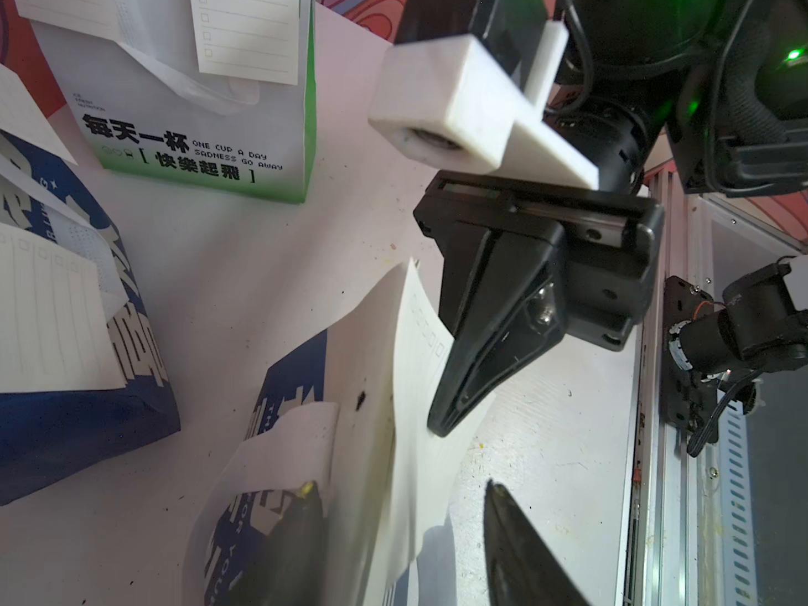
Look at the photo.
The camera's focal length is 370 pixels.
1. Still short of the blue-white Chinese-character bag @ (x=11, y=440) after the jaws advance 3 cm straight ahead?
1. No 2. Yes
2. Yes
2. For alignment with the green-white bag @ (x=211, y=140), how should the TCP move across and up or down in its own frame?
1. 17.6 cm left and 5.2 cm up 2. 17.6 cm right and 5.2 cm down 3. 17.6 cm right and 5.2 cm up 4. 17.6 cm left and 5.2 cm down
1. 17.6 cm left and 5.2 cm up
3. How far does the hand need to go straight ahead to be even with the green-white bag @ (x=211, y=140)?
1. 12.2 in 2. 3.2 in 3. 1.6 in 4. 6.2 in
1. 12.2 in
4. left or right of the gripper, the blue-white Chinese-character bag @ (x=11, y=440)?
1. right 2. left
2. left
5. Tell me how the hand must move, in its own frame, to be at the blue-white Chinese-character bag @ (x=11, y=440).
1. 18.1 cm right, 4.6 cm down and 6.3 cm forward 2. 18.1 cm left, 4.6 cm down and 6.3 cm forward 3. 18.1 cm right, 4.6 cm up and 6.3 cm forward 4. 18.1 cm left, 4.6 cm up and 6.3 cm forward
2. 18.1 cm left, 4.6 cm down and 6.3 cm forward
